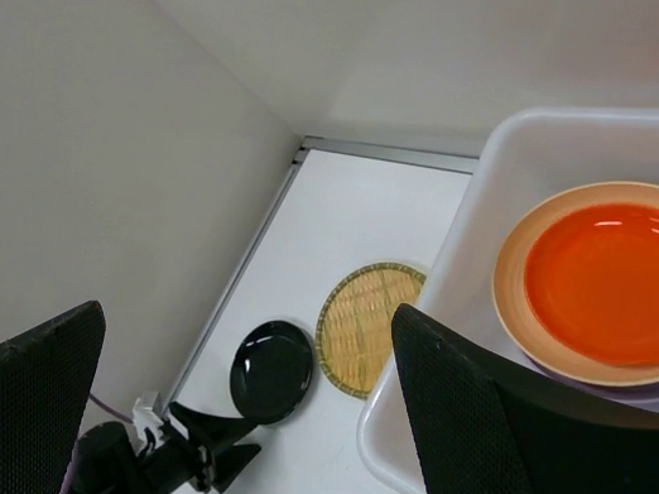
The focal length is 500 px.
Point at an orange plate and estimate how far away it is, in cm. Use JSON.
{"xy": [590, 282], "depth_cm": 48.2}
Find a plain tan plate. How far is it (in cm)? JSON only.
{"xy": [546, 350], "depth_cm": 47.6}
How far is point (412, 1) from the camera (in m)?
0.456
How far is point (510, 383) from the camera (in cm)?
8.4
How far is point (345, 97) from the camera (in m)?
0.700
